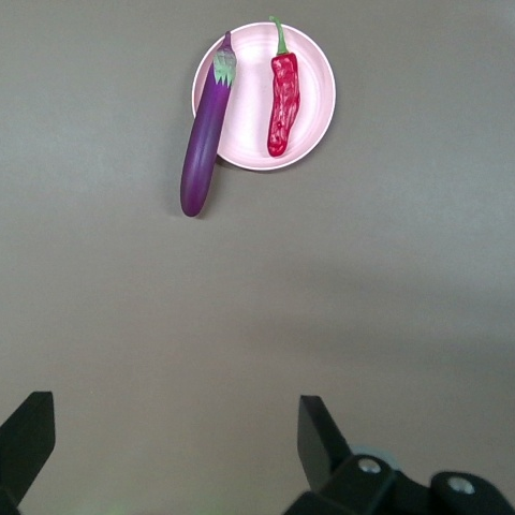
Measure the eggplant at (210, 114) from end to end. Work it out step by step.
Real size ≈ 24.2 cm
Edges: (186, 213), (230, 38)
Size in pixels = sqrt((230 - 186)^2 + (213 - 38)^2) = 180 px
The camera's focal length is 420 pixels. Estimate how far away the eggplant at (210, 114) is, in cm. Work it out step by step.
Depth = focal length * real size / size in pixels = 420 * 24.2 / 180 = 56.5 cm
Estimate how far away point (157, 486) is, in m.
0.689
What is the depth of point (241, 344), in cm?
64.9
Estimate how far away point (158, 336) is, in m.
0.654
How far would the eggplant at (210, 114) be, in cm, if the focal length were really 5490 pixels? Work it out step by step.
Depth = focal length * real size / size in pixels = 5490 * 24.2 / 180 = 738.1 cm
